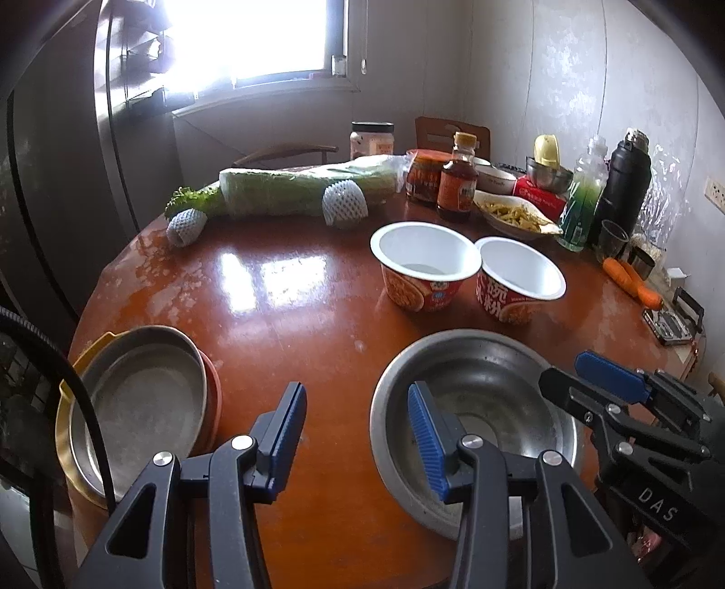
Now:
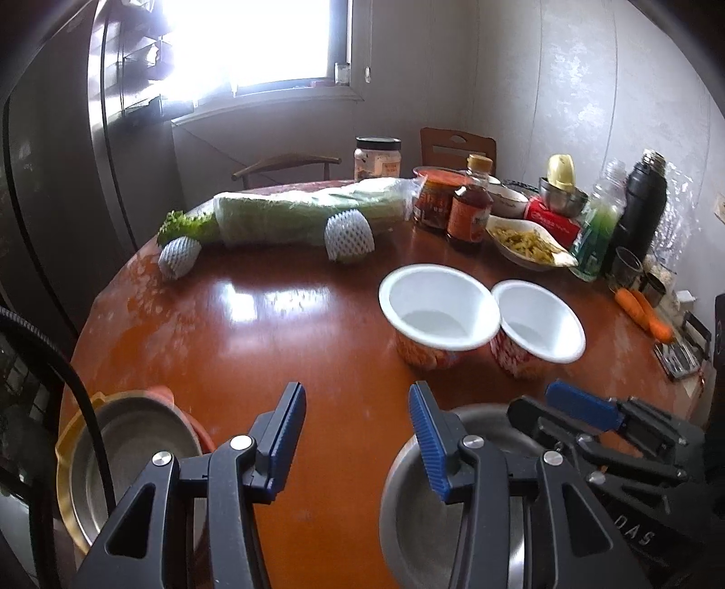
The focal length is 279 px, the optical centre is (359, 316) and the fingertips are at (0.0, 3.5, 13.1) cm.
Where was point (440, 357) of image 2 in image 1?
[427, 294]
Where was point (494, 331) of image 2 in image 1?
[477, 272]
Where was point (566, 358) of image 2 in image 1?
[546, 296]
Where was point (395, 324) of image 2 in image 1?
[384, 262]
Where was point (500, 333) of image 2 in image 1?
[483, 277]
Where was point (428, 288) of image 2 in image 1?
[416, 241]
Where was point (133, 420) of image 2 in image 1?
[142, 353]
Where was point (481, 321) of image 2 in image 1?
[465, 266]
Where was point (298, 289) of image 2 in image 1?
[297, 250]
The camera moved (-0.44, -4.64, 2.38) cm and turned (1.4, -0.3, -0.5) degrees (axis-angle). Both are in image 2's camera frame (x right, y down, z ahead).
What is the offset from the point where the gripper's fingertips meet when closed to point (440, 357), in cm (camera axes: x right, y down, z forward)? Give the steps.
In image 1: (427, 294)
Lens distortion: small
Without the rotation = (427, 294) rotated by (-1.4, 0.3, 0.5) degrees = (429, 301)
Disparity in y = 301 − 357 = -56 px
Pixels from centre = 301 − 316 = -15 px
Depth = (focal length × move down − pixels from centre × move ahead) / disparity = (279 × (-4.64) − (-15) × 2.38) / (-56) = (-1294.56 − (-35.7)) / (-56) = -1258.86 / (-56) = 22.5 cm
Right of the camera ≈ 6.8 cm
Down from the camera ≈ 3.4 cm
Offset = (right, down, depth) − fingertips = (6.8, 3.4, 22.5) − (0.0, 3.5, 13.1) = (6.8, -0.1, 9.4) cm
Between the fingers? no
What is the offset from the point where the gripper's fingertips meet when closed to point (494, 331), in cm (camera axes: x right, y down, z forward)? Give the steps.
In image 1: (477, 272)
Lens distortion: too large to triangulate
Depth ≈ 20.7 cm
Right of the camera ≈ 10.9 cm
Down from the camera ≈ 1.2 cm
Offset = (right, down, depth) − fingertips = (10.9, 1.2, 20.7) − (0.0, 3.5, 13.1) = (10.9, -2.3, 7.6) cm
Between the fingers? no
